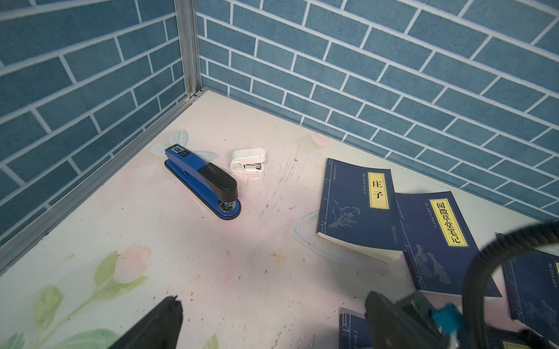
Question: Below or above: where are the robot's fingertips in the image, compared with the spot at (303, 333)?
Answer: In the image, the robot's fingertips are above the spot at (303, 333).

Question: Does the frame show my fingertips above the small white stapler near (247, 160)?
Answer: No.

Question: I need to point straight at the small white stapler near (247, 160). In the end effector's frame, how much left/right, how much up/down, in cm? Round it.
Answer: Move 5 centimetres left and 3 centimetres down.

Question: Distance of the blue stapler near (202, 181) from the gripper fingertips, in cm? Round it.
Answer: My estimate: 23 centimetres.

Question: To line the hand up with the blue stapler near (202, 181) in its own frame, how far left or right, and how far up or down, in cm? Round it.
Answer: Move 11 centimetres left and 4 centimetres down.

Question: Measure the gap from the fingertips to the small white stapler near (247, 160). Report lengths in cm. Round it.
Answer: Something like 27 centimetres.

